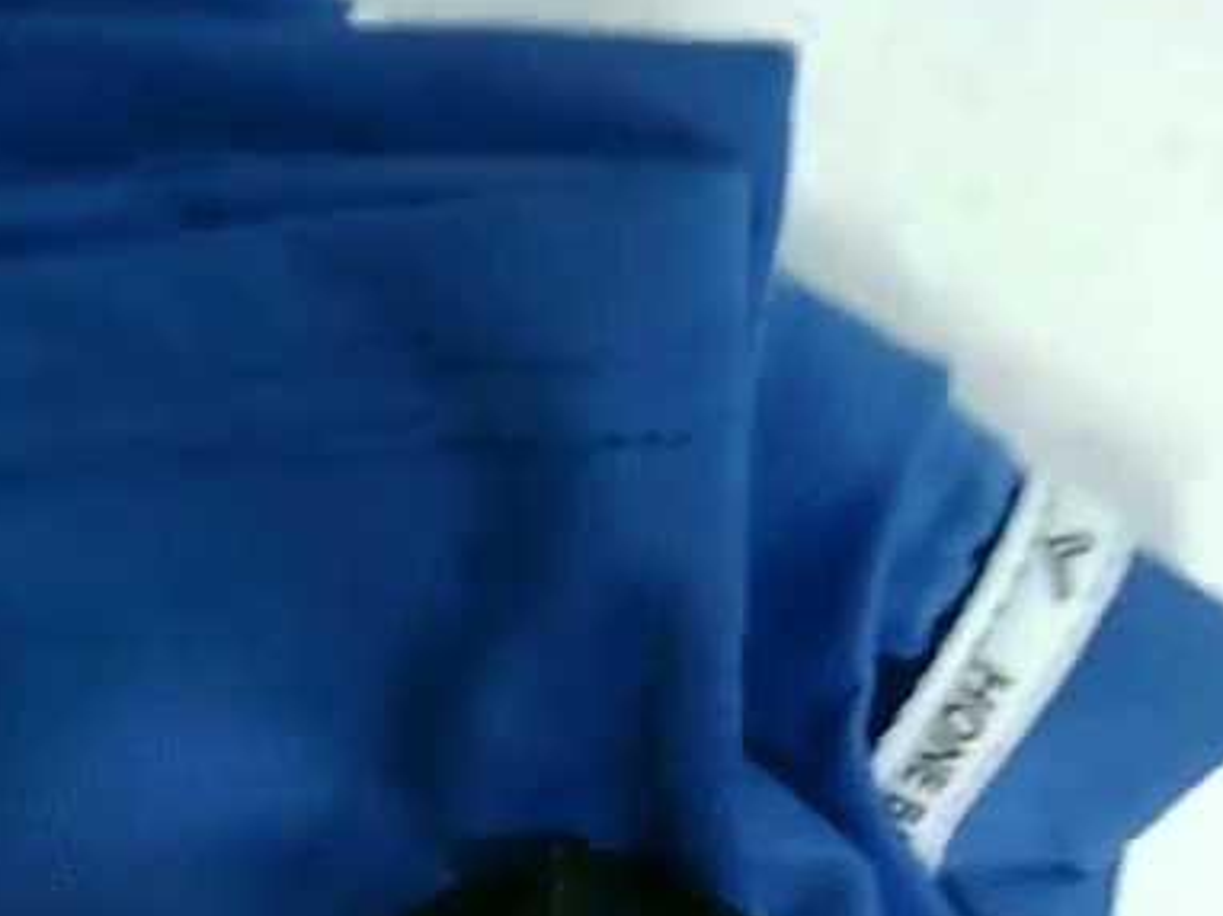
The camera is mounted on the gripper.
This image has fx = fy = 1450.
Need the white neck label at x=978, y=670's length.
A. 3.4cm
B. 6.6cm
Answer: A
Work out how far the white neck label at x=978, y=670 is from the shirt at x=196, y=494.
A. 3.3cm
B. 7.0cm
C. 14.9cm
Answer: B
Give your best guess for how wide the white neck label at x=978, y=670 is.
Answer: 1.1cm
